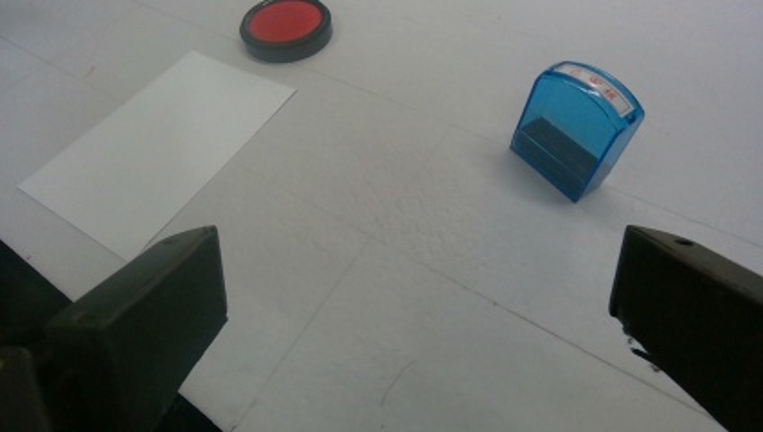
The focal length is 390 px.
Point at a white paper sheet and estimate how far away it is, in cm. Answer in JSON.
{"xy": [119, 182], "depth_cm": 23.7}
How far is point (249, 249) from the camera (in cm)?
20.7
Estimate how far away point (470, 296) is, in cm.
18.5
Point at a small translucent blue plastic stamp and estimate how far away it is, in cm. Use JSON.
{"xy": [582, 119], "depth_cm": 17.9}
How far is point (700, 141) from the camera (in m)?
0.23
